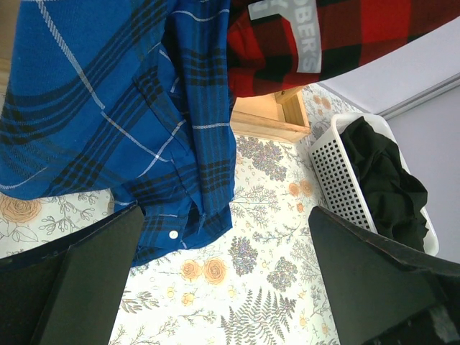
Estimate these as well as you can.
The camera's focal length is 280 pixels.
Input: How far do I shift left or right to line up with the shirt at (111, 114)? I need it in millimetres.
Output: Left by 112 millimeters
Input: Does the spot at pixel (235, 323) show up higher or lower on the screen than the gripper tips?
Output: Lower
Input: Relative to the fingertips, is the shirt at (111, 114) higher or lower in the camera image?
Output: Higher
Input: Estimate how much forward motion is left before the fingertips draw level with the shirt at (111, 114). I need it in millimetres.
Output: Approx. 136 millimeters
